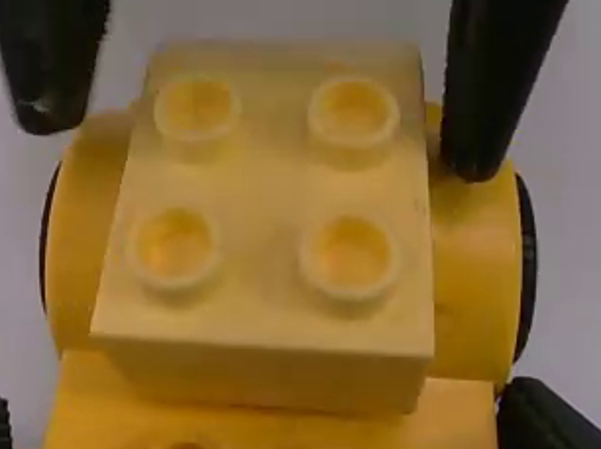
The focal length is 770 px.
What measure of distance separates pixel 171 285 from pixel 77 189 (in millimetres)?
24

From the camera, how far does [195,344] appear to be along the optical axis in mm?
73

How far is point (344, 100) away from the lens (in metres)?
0.084

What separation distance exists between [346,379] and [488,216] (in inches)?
0.99

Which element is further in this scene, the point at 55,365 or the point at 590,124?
the point at 590,124

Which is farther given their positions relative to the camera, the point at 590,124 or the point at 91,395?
the point at 590,124

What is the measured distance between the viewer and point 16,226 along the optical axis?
126 mm

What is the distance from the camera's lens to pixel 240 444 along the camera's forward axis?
85 mm

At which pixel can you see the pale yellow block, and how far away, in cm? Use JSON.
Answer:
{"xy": [260, 173], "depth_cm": 8.0}

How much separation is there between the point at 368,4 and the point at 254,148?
0.081 metres

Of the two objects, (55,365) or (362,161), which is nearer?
(362,161)

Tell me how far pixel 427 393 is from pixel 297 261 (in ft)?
0.081

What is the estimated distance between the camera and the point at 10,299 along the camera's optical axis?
11.9cm

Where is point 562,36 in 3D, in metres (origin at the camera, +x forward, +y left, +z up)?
(0.148, -0.050, 0.036)

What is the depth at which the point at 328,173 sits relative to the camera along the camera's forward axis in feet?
0.263

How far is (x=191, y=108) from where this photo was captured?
84 millimetres

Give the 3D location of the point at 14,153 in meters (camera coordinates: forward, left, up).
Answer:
(0.133, 0.051, 0.013)

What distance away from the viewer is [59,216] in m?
0.088
